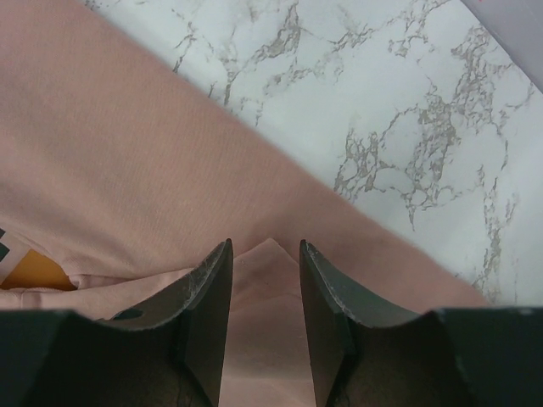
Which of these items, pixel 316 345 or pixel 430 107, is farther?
pixel 430 107

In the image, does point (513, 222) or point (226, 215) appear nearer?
point (226, 215)

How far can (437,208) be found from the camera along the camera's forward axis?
0.192m

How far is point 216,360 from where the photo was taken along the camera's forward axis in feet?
0.334

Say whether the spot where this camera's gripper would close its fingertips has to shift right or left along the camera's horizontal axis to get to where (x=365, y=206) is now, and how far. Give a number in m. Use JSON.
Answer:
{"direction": "right", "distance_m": 0.056}

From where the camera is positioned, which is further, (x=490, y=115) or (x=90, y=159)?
(x=490, y=115)

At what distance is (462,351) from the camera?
0.103 ft

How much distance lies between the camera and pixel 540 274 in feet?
0.670

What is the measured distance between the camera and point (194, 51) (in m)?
0.168

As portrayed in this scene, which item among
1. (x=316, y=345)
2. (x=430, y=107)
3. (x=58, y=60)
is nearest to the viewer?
(x=316, y=345)

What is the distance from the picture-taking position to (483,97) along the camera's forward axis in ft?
0.620

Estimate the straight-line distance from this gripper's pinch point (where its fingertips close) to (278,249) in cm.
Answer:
2.4

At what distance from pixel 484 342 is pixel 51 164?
185 mm

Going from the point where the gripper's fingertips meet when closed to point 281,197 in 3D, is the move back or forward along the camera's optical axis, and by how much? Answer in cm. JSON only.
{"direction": "forward", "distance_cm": 2.9}

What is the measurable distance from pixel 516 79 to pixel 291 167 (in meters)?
0.143

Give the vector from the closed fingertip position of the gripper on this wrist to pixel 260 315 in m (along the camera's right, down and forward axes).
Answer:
(-0.003, 0.037, 0.024)

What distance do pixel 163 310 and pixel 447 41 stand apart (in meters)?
0.200

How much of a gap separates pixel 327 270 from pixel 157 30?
0.473 ft

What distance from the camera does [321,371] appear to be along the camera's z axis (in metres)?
0.091

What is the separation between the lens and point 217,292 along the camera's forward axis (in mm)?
103

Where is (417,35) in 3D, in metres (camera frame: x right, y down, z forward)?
(0.081, -0.093, 0.181)

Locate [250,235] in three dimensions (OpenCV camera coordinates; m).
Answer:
(-0.010, 0.017, 0.177)

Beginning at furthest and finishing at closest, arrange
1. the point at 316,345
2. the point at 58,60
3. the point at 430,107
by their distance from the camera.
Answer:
the point at 430,107, the point at 58,60, the point at 316,345

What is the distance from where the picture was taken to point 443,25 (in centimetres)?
18.2

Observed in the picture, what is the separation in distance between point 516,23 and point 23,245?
28.1cm

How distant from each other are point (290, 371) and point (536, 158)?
19.0 cm

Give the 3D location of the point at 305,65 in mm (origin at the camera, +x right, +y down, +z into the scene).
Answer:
(19, -74, 175)
